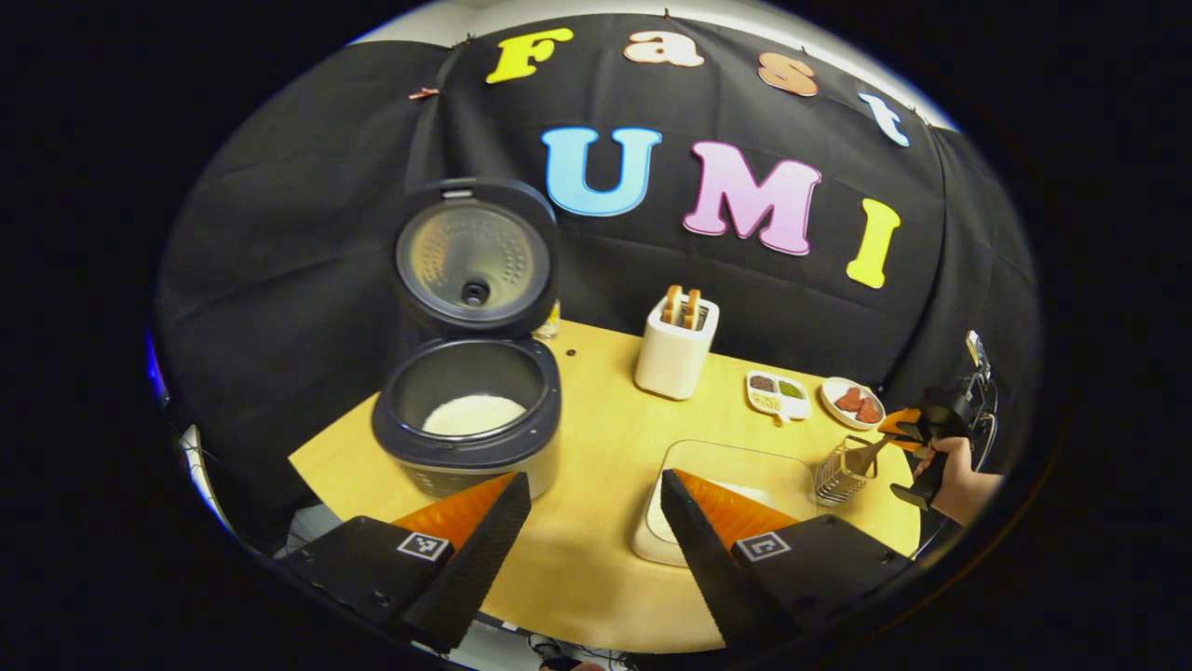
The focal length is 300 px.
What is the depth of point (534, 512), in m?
0.321
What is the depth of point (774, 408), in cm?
53.5
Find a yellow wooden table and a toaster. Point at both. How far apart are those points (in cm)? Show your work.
Yellow wooden table: pixel (596, 550), depth: about 27.5 cm
Toaster: pixel (672, 347), depth: about 51.8 cm
Offset across the image: about 30.4 cm
Depth offset = 51.8 - 27.5 = 24.3 cm
Straight-line distance = sqrt(offset across the image^2 + depth offset^2) = sqrt(30.4^2 + 24.3^2) = 38.9 cm
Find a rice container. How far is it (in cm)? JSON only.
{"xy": [736, 466], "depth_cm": 34.4}
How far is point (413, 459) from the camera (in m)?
0.229
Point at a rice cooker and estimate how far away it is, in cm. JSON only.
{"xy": [471, 424], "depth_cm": 38.0}
